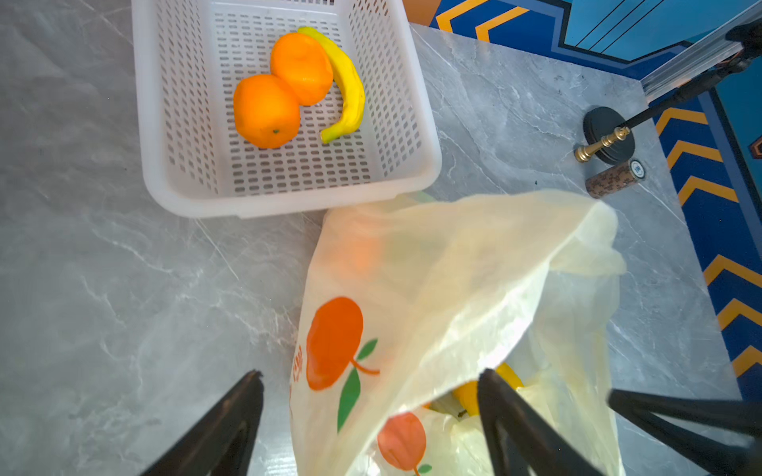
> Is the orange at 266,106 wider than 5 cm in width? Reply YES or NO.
YES
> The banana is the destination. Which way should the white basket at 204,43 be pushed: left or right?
Right
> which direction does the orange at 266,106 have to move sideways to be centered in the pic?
Right
